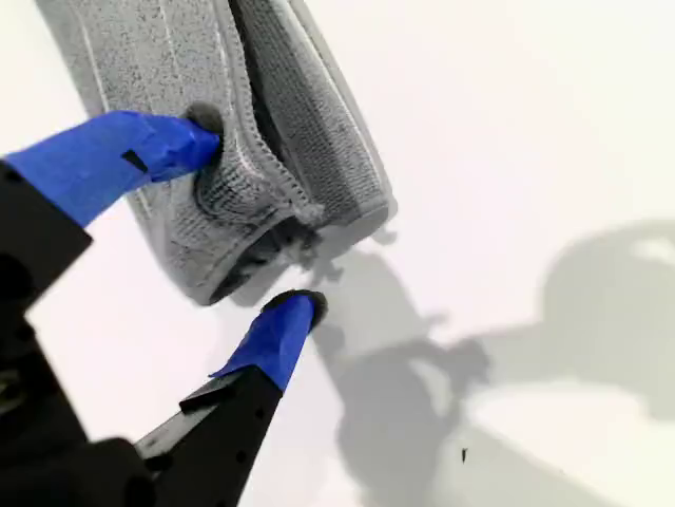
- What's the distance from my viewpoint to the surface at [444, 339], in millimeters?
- 169mm.
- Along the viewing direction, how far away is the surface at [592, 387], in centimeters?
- 15.2cm.
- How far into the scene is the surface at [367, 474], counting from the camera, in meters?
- 0.194m.
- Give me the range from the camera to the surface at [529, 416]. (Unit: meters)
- 0.162m.
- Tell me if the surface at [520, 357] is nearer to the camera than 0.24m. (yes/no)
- Yes.
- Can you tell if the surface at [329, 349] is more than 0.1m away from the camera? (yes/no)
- Yes.
